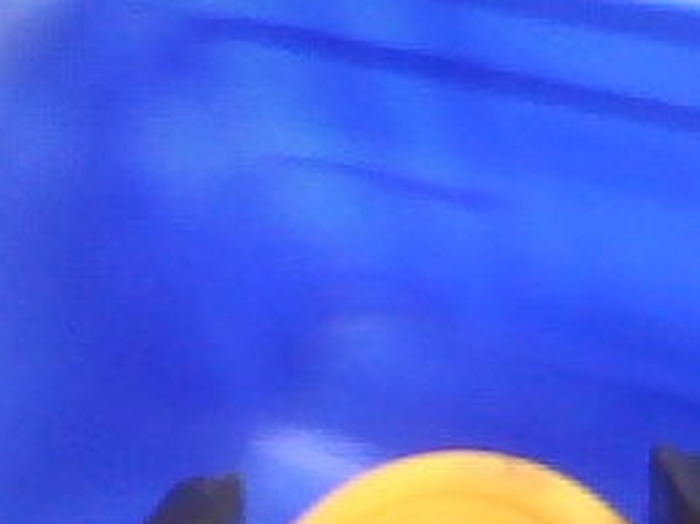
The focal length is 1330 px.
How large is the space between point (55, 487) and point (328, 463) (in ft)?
0.29

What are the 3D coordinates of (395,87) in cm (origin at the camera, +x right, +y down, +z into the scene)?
(0.9, -3.5, 26.8)

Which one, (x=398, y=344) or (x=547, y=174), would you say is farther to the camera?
(x=398, y=344)

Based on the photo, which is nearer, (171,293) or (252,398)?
(171,293)

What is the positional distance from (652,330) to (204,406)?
0.11 m

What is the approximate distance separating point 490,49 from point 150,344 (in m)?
0.12

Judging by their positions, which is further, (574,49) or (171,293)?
(171,293)

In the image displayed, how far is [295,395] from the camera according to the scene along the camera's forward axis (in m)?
0.37

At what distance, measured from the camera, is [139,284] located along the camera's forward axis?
0.30 meters

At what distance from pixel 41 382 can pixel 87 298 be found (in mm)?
19

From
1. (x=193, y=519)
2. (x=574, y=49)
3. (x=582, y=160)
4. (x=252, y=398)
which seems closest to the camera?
(x=193, y=519)

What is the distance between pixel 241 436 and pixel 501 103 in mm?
140

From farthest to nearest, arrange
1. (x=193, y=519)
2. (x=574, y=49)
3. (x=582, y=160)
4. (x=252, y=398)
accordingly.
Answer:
1. (x=252, y=398)
2. (x=582, y=160)
3. (x=574, y=49)
4. (x=193, y=519)

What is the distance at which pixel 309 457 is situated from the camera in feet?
1.19

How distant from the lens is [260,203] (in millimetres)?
327

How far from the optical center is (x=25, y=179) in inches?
10.20

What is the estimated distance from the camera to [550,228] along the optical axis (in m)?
0.29

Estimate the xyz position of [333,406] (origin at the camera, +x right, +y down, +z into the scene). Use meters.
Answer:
(-0.004, 0.040, 0.368)

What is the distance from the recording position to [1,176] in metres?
0.25

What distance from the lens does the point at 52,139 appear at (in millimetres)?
262

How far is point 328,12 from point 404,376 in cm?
13.9

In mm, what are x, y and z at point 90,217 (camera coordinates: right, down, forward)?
(-53, -9, 278)

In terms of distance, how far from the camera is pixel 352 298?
37.0 centimetres
